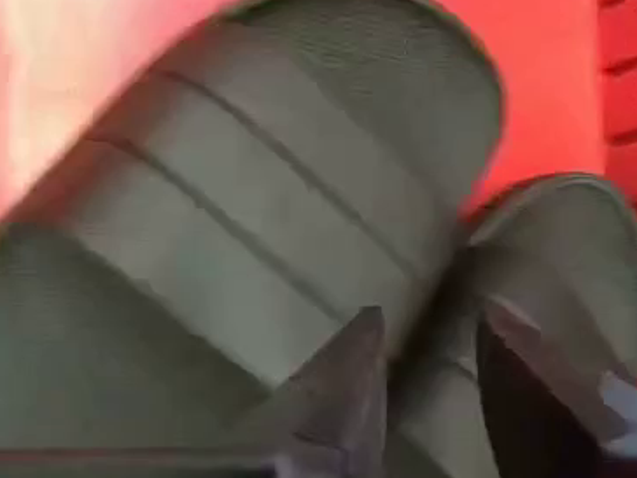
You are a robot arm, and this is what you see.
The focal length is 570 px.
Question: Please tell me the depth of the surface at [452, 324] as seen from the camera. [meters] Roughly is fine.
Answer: 0.19 meters

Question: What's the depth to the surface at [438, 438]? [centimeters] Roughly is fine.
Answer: 18 centimeters

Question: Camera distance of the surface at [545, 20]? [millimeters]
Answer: 250 millimeters

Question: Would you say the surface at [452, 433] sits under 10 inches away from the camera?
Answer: Yes

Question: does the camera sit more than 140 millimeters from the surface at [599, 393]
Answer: No

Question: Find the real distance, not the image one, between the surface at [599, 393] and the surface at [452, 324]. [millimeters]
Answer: 119 millimeters

